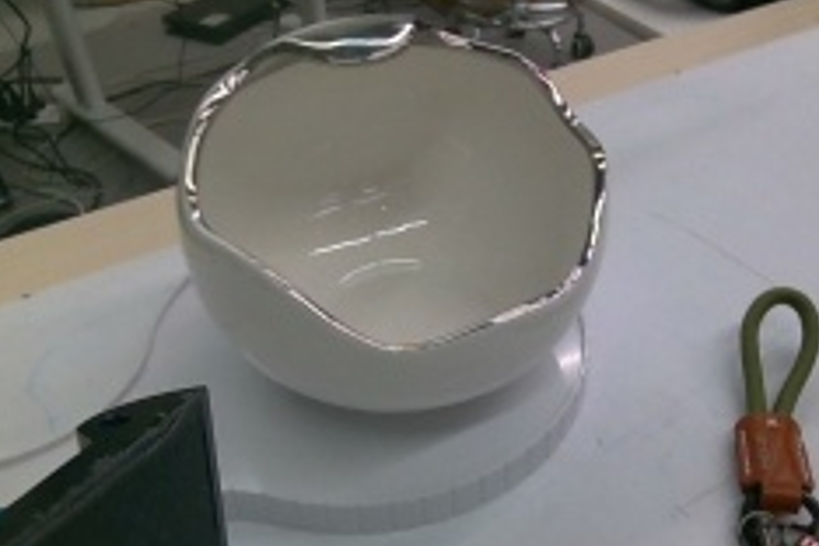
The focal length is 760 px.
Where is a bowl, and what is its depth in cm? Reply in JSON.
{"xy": [390, 194], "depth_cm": 29.2}
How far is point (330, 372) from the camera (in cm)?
22.1
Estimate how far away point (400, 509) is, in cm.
24.3
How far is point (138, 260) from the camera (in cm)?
34.1
